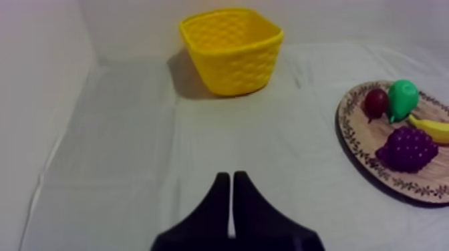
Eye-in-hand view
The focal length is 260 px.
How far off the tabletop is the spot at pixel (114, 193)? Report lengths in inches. 0.0
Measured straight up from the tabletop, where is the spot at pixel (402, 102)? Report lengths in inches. 1.7
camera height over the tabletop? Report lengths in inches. 12.4
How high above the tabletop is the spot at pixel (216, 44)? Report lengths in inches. 1.0
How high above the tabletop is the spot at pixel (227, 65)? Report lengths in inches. 3.2
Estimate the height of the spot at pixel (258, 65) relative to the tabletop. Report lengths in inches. 2.6
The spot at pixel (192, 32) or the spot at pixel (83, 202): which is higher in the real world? spot at pixel (192, 32)
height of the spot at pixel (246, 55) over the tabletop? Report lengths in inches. 3.8
